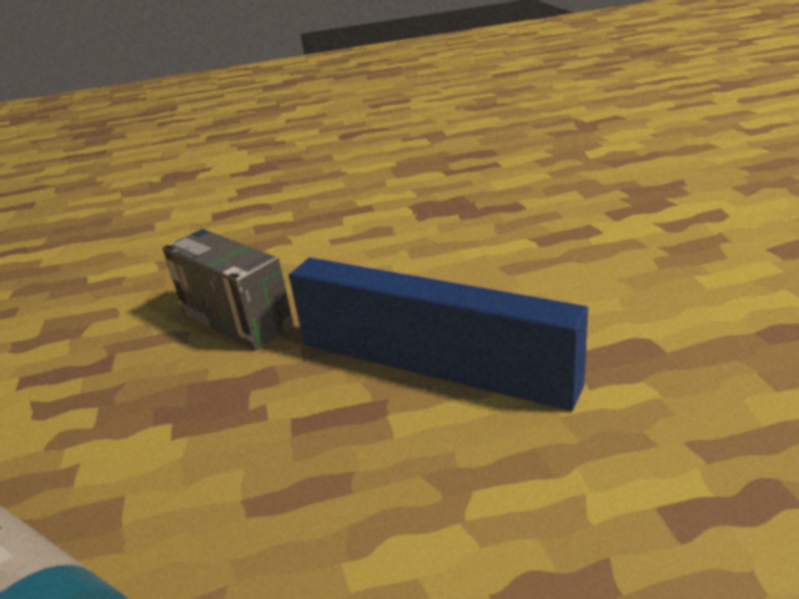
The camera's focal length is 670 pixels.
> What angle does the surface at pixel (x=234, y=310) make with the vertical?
0 deg
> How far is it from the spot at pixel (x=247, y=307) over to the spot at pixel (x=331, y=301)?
4.3 centimeters
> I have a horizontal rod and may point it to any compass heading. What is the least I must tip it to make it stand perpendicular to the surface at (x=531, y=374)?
0 deg
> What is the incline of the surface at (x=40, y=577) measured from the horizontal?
26 deg
